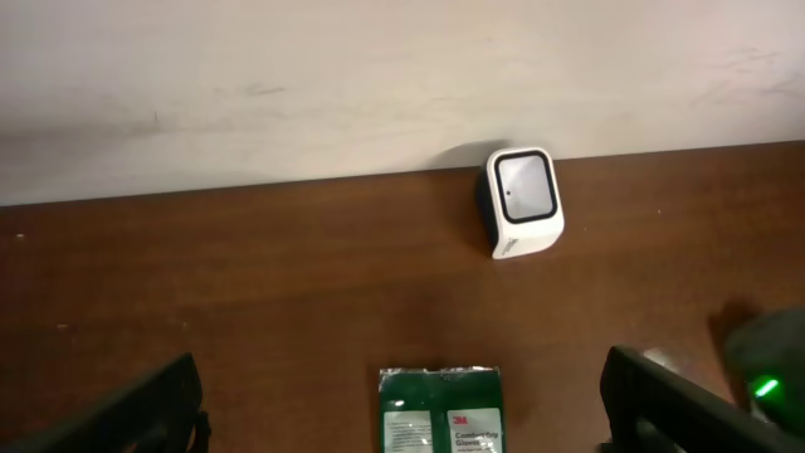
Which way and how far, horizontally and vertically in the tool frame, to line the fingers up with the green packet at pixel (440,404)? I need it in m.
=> right 0.040 m, then down 0.304 m
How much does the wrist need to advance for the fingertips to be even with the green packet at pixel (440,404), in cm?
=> roughly 25.1 cm
